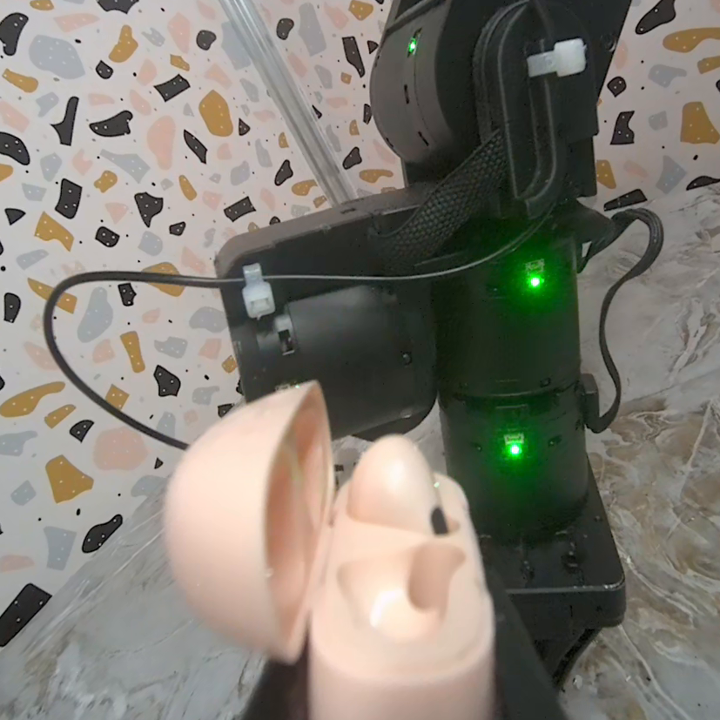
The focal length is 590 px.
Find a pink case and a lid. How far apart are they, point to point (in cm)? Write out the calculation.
Pink case: pixel (301, 563), depth: about 7.0 cm
Lid: pixel (249, 494), depth: about 6.4 cm
Gap in the image plane: about 1.1 cm
Depth gap = 7.0 - 6.4 = 0.6 cm
Total distance = sqrt(gap in the image plane^2 + depth gap^2) = sqrt(1.1^2 + 0.6^2) = 1.3 cm
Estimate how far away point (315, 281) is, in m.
0.177
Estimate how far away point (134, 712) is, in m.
0.417
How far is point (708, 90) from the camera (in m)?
0.675
